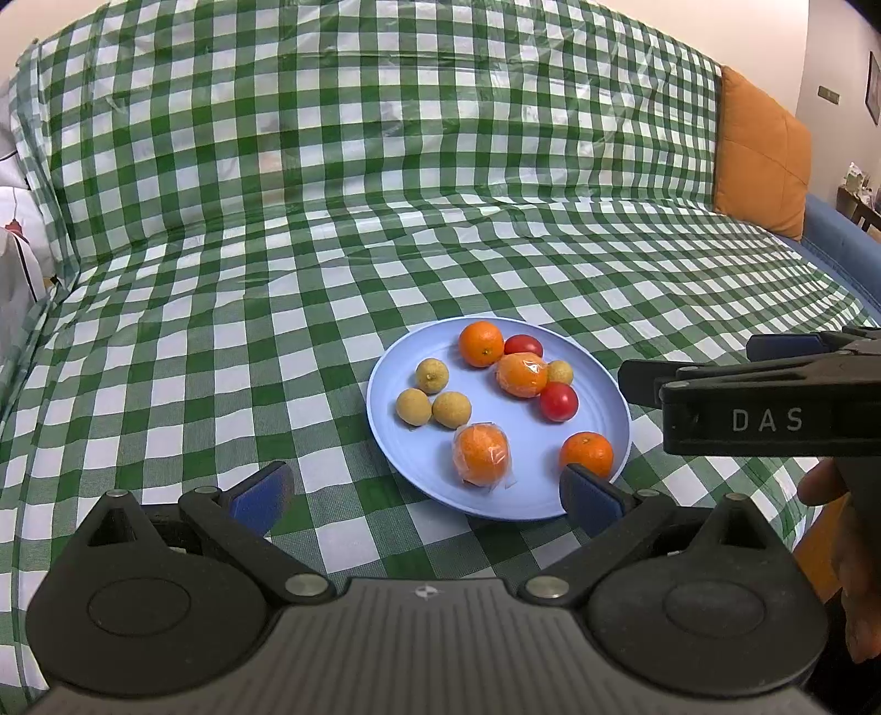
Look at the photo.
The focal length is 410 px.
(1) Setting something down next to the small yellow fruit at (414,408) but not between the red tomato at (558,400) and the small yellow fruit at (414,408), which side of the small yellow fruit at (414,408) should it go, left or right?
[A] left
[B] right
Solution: A
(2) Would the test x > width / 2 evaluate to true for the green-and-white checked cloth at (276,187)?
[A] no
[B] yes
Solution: A
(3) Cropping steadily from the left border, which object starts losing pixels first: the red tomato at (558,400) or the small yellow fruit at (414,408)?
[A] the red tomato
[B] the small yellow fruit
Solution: B
